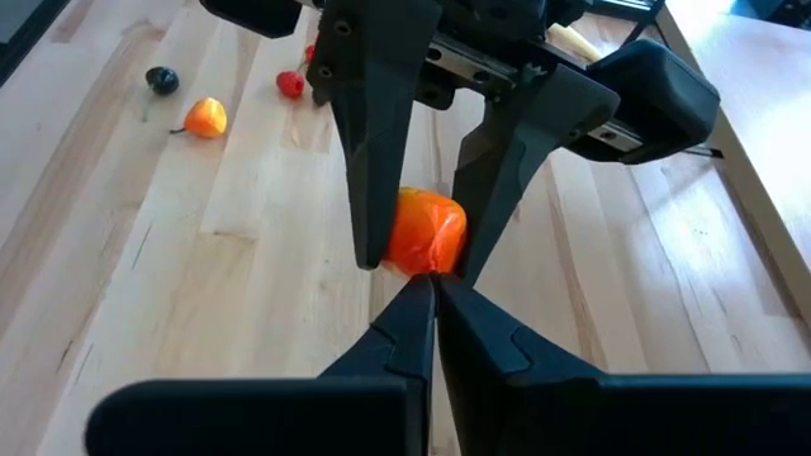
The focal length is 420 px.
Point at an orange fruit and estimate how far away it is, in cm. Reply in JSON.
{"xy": [426, 241], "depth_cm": 11.6}
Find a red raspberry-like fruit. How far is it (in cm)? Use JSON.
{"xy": [288, 80], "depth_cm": 38.5}
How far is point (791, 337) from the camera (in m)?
0.36
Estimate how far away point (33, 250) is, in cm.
27.9
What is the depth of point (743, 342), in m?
0.35
